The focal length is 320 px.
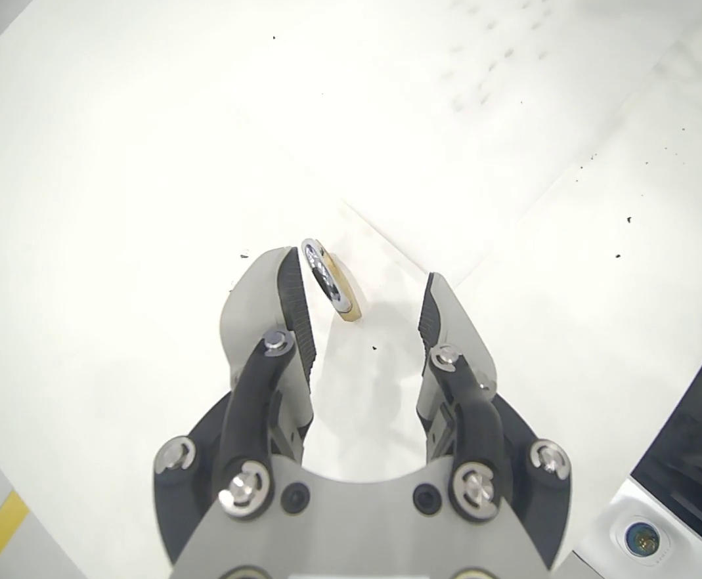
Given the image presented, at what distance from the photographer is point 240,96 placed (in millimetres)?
212

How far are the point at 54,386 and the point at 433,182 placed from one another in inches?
11.16

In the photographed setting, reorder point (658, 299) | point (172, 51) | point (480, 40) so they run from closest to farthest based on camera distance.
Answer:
point (658, 299) → point (480, 40) → point (172, 51)

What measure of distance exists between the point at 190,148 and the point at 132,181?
0.152 feet

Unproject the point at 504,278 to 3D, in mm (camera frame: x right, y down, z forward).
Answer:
(91, -7, 182)

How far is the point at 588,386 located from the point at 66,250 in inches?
13.74

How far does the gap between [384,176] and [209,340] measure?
150mm

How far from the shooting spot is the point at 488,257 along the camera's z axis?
0.604ft

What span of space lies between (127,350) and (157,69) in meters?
0.201

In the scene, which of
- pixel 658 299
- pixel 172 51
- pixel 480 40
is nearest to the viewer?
pixel 658 299

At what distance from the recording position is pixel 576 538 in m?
0.166

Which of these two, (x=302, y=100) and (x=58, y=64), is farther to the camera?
(x=58, y=64)

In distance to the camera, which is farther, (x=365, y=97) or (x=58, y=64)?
(x=58, y=64)

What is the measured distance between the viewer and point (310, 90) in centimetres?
20.6

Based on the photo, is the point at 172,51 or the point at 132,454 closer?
the point at 132,454

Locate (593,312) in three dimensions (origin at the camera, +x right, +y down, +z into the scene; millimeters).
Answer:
(143, 14, 175)

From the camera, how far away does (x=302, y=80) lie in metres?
0.208

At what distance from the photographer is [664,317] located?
0.556ft

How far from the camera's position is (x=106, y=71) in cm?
22.8

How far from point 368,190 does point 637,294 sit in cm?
17.4

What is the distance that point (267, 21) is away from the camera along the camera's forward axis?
0.216 m

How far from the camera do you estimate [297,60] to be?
21.0 centimetres

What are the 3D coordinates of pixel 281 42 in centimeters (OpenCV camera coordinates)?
(-4.9, -17.3, 21.3)
